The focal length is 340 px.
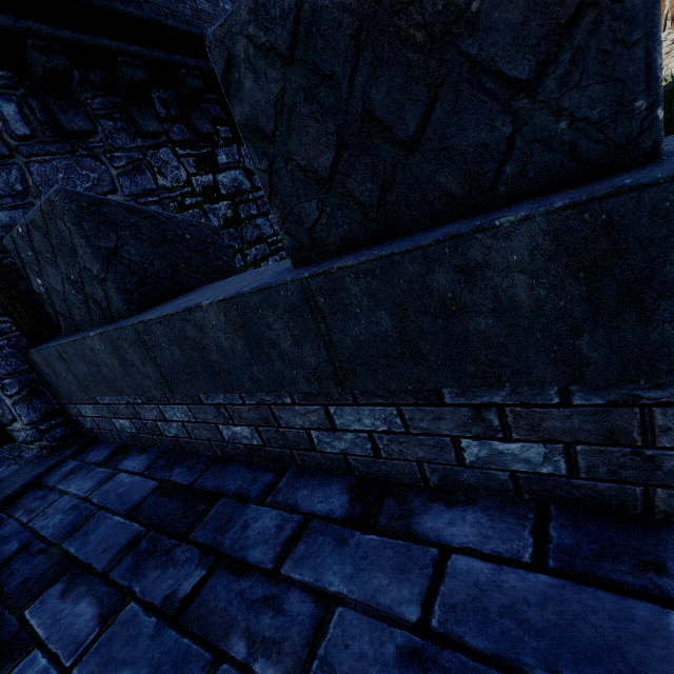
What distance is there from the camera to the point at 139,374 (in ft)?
7.61

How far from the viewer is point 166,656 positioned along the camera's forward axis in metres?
1.22

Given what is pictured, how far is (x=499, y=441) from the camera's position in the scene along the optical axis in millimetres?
1232

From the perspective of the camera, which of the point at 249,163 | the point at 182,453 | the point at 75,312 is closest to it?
the point at 182,453

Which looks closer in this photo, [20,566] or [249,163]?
[20,566]

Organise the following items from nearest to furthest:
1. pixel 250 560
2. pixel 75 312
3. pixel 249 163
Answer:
pixel 250 560 → pixel 75 312 → pixel 249 163

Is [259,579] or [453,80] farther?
[259,579]

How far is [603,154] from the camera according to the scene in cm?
96

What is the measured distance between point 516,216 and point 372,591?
1285mm

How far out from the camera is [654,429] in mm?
971

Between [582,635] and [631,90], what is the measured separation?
4.73 ft

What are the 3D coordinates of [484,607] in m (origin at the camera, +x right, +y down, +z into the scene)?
(0.45, 0.82, 1.03)

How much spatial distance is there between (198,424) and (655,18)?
2.63m

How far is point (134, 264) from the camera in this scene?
2643 millimetres

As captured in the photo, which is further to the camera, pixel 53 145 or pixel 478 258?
pixel 53 145

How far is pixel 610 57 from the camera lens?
870 millimetres

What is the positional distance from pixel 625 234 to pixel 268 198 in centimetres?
130

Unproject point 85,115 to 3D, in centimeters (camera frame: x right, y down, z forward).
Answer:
(-315, -278, 423)

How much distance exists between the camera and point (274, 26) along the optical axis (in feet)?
3.94

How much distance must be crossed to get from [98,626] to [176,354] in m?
1.26

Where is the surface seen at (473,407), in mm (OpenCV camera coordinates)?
(492, 253, 1217)

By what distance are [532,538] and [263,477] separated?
135 cm

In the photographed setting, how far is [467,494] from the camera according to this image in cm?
141
